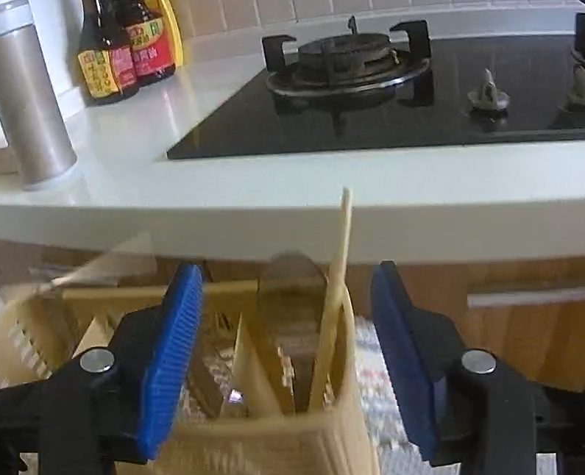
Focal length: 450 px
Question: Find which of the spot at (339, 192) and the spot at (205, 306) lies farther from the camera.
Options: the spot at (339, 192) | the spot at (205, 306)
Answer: the spot at (339, 192)

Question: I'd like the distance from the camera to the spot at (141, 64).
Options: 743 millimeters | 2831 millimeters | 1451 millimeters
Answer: 743 millimeters

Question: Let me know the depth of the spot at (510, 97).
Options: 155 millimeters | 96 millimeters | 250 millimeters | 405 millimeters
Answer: 405 millimeters

